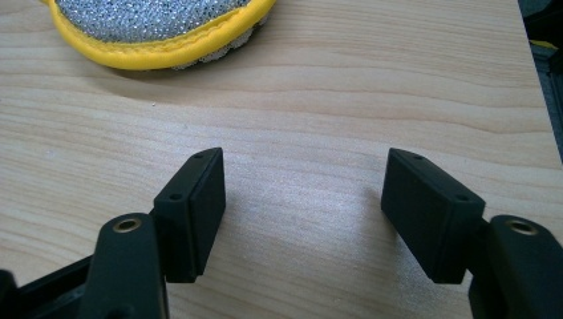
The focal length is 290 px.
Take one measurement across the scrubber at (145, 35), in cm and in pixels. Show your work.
Physical size: about 8.6 cm
Edge pixels: (61, 35), (250, 35)
Size in the image = 250 - 61 = 189 px
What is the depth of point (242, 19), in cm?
12.5
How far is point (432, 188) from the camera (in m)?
0.070
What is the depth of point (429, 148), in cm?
12.1
